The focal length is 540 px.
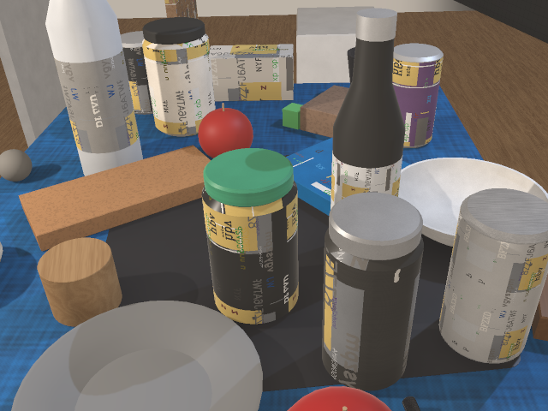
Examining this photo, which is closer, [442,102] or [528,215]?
[528,215]

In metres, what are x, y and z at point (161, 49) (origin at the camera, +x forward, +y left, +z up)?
(0.701, 0.145, 0.201)

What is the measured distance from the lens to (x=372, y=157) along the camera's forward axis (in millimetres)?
440

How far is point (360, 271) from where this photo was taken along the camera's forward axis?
1.100 ft

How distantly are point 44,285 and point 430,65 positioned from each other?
49.2 centimetres

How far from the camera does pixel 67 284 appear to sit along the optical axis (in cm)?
43.8

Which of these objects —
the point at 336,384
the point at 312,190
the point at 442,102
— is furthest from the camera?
the point at 442,102

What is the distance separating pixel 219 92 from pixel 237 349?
54.2 cm

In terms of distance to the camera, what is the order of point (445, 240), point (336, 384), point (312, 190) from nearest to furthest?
point (336, 384)
point (445, 240)
point (312, 190)

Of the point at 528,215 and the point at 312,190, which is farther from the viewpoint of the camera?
the point at 312,190

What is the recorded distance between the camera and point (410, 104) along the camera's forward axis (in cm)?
68.4

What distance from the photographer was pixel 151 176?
0.636m

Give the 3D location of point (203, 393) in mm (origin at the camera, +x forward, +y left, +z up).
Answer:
(398, 52, -138)

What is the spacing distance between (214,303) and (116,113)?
10.88 inches

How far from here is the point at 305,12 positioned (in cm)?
185.7

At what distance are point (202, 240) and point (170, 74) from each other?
0.876 ft

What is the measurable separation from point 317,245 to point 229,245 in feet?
0.519

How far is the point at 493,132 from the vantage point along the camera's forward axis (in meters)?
2.757

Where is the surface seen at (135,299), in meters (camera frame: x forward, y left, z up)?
(0.491, 0.125, -0.085)

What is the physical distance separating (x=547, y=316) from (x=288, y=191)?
225mm

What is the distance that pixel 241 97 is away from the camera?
0.873 m

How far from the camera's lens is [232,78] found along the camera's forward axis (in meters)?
0.856

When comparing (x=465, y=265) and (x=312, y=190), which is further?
(x=312, y=190)
